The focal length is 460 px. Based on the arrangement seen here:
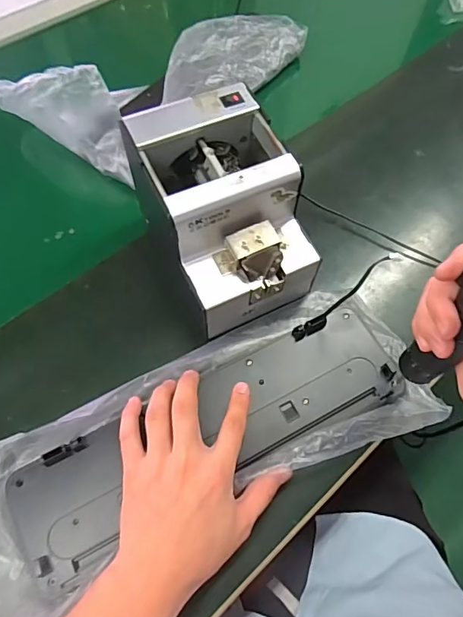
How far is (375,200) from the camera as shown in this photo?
556 millimetres

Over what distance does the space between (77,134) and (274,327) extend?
33.1 centimetres

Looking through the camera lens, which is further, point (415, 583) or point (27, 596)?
point (415, 583)

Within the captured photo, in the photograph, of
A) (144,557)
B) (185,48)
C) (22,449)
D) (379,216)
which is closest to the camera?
(144,557)

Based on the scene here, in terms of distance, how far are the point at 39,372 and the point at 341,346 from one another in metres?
0.303

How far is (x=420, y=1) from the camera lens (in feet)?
4.378

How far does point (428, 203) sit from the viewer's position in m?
0.569

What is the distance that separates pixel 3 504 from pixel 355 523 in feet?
1.235

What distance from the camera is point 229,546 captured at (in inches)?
14.53

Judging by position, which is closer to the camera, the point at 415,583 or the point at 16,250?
the point at 415,583

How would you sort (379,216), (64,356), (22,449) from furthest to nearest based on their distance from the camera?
(379,216)
(64,356)
(22,449)

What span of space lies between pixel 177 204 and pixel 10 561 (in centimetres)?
32.4

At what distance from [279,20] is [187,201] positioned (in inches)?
17.11

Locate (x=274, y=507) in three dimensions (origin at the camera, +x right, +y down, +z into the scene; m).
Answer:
(0.039, 0.176, 0.405)

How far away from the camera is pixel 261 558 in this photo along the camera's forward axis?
39.6cm

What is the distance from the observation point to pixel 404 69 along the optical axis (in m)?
0.660

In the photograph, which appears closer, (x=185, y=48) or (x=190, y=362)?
(x=190, y=362)

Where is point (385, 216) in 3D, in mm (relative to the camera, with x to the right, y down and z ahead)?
(190, -114, 552)

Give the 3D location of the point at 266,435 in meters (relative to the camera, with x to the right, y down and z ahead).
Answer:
(0.033, 0.119, 0.428)

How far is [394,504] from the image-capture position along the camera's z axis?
557 mm

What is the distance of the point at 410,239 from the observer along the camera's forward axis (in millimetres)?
545

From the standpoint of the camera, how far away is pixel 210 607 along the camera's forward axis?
0.376m

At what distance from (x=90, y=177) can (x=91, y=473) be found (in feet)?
1.259
